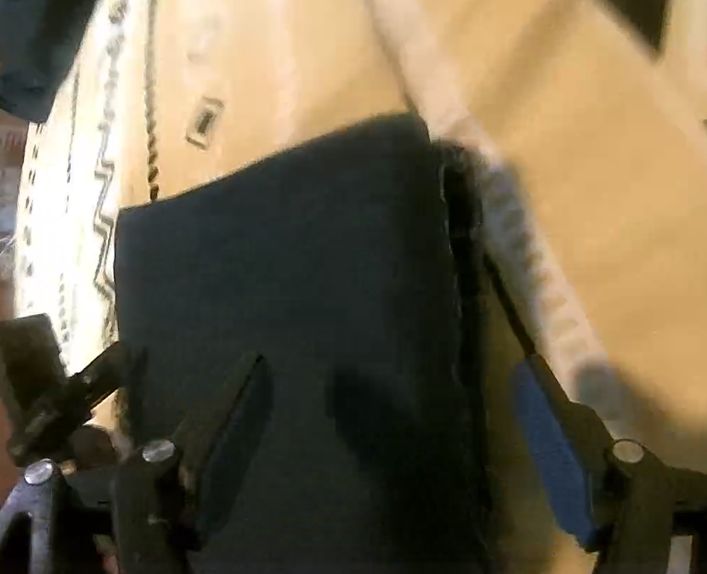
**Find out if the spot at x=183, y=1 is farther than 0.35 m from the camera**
yes

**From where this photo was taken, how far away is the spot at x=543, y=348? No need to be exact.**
17 cm or so.

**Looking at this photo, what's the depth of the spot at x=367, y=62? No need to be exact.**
Approximately 25 cm.

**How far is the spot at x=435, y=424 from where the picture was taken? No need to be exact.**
The depth is 16 cm.

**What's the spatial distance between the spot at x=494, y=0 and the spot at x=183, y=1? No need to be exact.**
Approximately 45 cm.

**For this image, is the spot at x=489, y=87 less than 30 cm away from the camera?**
yes

